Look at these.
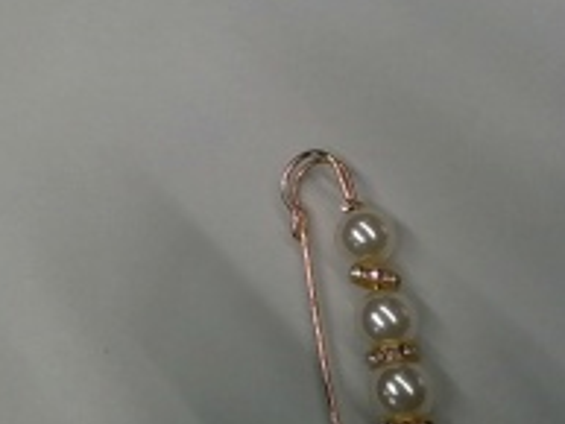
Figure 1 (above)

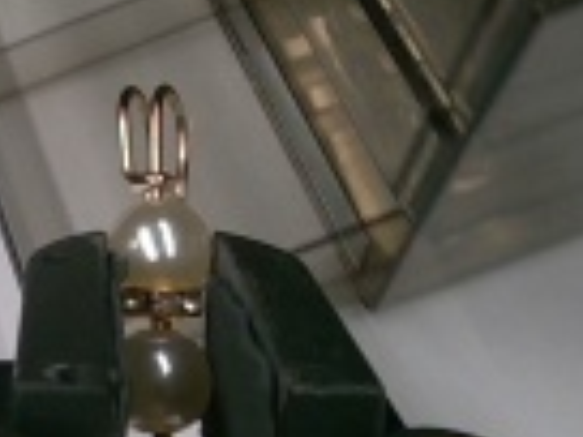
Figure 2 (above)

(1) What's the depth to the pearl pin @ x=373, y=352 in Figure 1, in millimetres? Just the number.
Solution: 122
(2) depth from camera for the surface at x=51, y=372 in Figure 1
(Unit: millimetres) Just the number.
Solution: 130
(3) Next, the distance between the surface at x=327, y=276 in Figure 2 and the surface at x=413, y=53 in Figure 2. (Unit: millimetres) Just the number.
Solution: 68
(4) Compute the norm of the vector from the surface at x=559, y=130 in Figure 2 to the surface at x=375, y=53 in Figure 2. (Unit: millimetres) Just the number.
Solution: 31
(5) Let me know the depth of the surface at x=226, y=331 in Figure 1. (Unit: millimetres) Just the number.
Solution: 128
